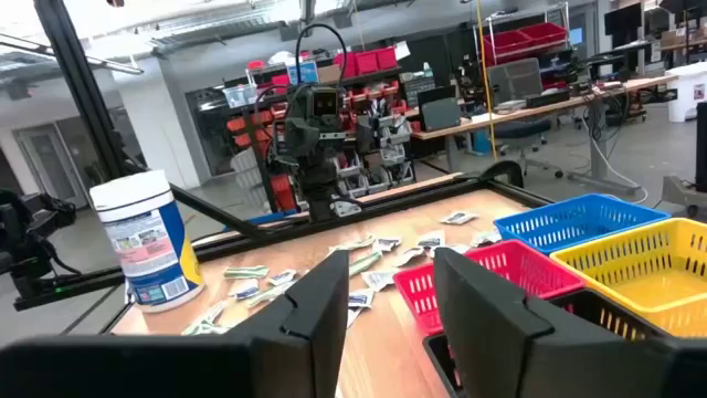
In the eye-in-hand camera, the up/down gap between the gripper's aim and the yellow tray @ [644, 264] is 14.0 cm down.
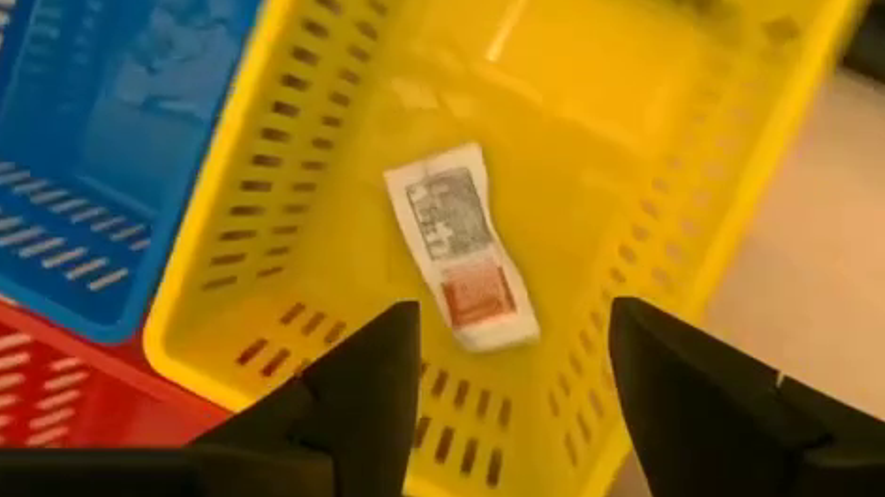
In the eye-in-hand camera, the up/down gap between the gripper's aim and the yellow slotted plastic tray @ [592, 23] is 4.6 cm up.
